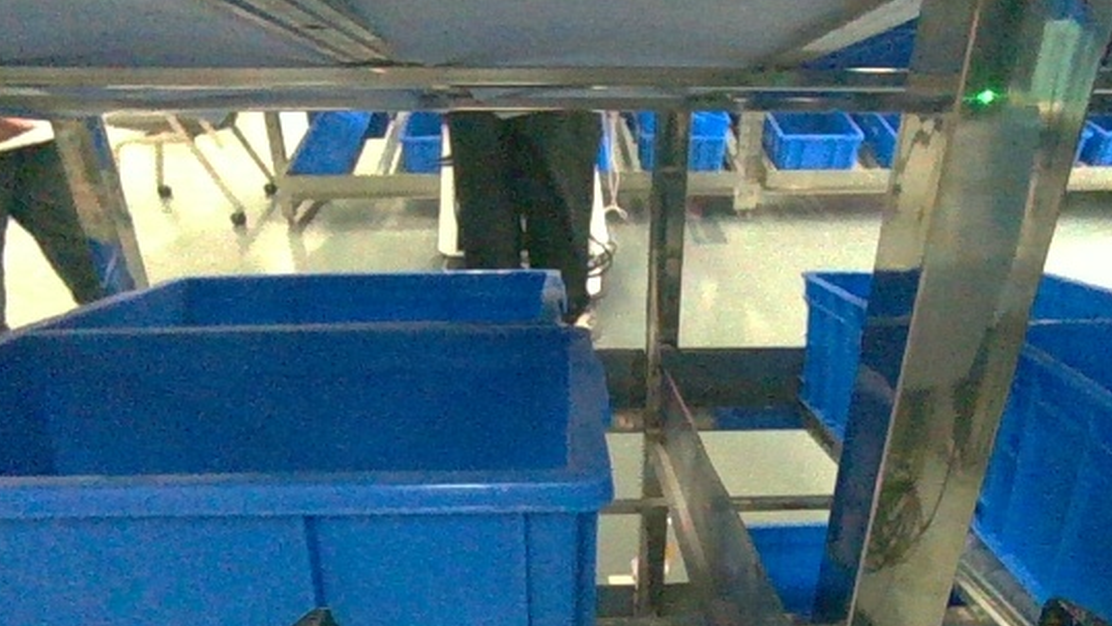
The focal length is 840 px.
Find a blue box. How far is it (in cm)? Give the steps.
Location: (520, 295)
Edge pixels: (95, 303), (563, 295)
Apparent span = sqrt((563 - 95)^2 + (303 - 295)^2) = 468 px
True span ≈ 48.1 cm
Distance from the camera = focal length * true span / apparent span = 840 * 48.1 / 468 = 86.3 cm
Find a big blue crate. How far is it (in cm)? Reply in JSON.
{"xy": [137, 519], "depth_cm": 37.7}
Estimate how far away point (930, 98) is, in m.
0.237
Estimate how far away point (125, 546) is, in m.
0.383
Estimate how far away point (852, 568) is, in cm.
30.9
